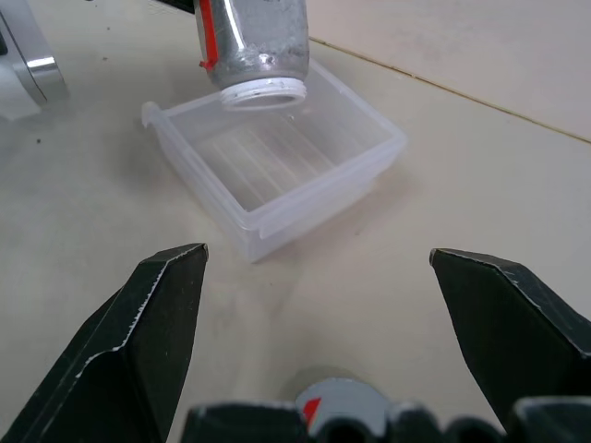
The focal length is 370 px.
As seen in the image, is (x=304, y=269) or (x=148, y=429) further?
(x=304, y=269)

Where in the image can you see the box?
(304, 175)

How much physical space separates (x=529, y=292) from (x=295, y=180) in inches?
5.69

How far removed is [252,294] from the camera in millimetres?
156

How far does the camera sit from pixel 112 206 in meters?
0.172

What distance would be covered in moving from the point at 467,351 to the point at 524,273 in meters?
0.024

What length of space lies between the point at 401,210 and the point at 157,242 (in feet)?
0.400

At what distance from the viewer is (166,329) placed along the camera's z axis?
0.071 metres

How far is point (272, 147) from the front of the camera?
0.215 metres

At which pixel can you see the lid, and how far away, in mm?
(337, 402), 130 mm

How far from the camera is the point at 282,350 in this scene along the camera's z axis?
0.144m

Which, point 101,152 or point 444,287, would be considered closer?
point 444,287

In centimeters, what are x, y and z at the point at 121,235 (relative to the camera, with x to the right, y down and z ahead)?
(-7.6, 0.7, 16.4)

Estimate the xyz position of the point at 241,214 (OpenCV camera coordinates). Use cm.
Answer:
(-2.1, -0.3, 15.9)

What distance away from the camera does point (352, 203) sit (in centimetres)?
19.1

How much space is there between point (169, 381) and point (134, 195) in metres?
0.126

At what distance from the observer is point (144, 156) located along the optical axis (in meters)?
0.191

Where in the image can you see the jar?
(251,46)

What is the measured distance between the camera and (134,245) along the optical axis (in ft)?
0.529

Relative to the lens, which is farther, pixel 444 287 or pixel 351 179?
pixel 351 179
